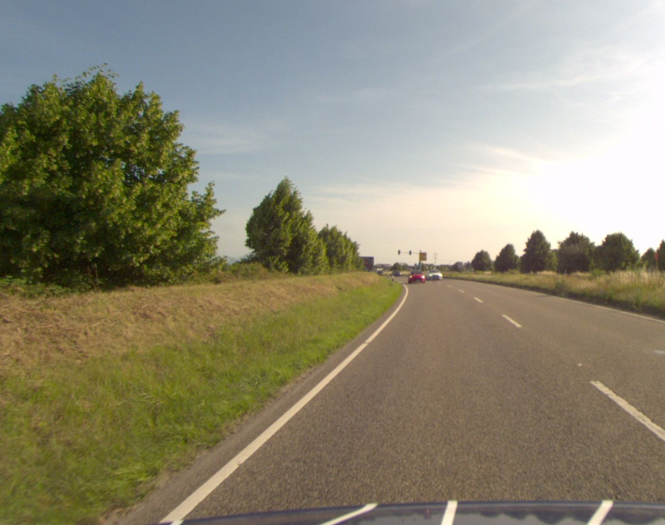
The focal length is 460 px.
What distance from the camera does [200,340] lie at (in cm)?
824

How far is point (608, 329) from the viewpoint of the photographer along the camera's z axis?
398 inches

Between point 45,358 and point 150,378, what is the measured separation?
1051 mm

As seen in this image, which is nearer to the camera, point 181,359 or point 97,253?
point 181,359

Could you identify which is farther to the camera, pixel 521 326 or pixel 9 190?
pixel 521 326

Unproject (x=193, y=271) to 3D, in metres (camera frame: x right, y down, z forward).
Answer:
(-2.93, 0.23, 11.73)

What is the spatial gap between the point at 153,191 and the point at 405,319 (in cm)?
808

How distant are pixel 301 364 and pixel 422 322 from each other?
272 inches

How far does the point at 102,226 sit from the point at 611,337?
35.5 ft

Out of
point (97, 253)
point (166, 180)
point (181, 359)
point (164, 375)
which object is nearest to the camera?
point (164, 375)

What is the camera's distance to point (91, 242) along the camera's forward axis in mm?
11009

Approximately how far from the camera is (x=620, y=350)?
7600 mm

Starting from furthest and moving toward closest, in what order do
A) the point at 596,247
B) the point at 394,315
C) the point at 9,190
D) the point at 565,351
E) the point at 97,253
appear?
the point at 596,247 → the point at 394,315 → the point at 97,253 → the point at 9,190 → the point at 565,351

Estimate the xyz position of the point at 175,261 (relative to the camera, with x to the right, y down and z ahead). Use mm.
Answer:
(-3387, -3, 11972)

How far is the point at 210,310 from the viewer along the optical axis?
380 inches

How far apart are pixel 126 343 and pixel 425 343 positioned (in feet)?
18.5

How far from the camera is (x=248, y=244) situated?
2750cm

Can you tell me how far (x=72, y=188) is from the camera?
11.3m

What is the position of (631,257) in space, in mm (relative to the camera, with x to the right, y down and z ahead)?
(42125, -830, 56384)

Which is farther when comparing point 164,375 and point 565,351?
point 565,351

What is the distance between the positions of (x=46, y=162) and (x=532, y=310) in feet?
46.3

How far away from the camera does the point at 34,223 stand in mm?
11243

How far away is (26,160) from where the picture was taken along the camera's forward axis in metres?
10.9
